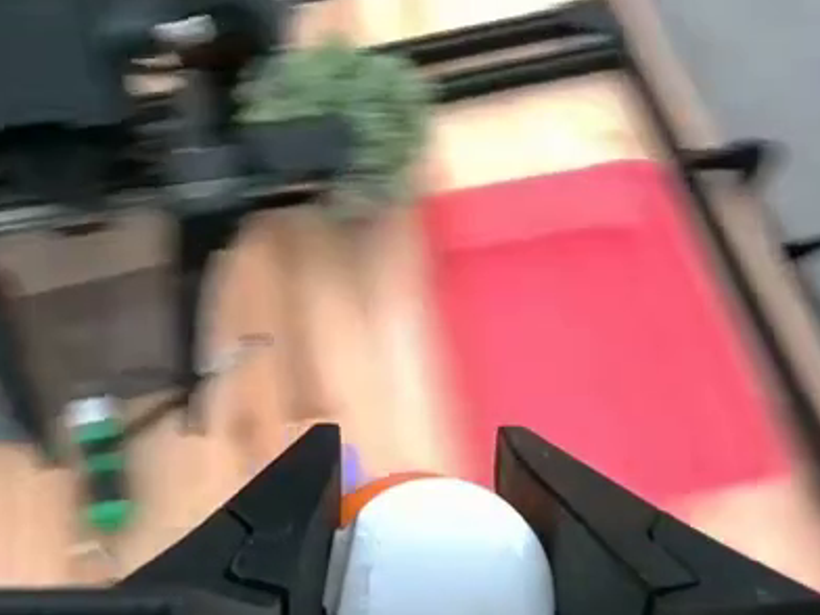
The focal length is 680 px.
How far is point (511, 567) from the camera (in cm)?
7.7
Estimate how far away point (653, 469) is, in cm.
48.3
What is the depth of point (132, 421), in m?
0.543
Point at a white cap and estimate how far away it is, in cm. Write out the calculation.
Location: (442, 609)
Opposite edges: (331, 594), (553, 594)
Size in pixels = 553 - 331 = 222 px
True size ~ 2.6 cm
Distance = focal length * true size / size in pixels = 680 * 2.6 / 222 = 8.0 cm
